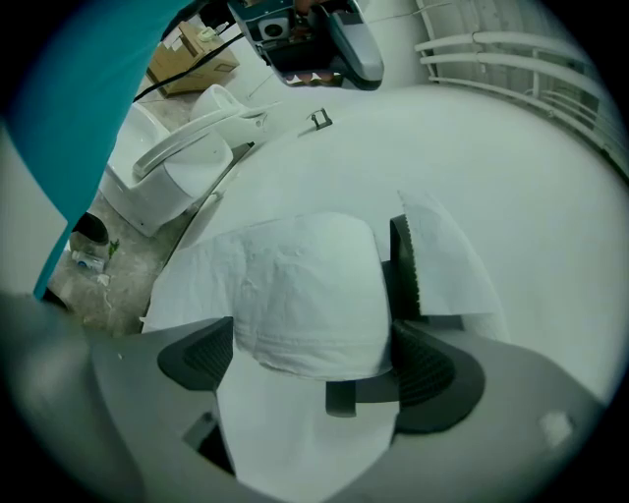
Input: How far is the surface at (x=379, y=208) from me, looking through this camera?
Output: Around 25.0 centimetres.
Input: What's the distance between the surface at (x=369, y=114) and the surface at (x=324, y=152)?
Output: It's about 41.6 centimetres.
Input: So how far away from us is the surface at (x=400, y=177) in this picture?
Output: The depth is 26.9 centimetres.
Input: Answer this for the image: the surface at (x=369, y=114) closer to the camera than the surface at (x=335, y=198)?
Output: no
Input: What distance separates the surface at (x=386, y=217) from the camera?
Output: Maybe 23.5 centimetres.
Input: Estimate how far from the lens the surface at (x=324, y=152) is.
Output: Depth: 45.5 centimetres.
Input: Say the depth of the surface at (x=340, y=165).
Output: Estimated at 37.2 centimetres.
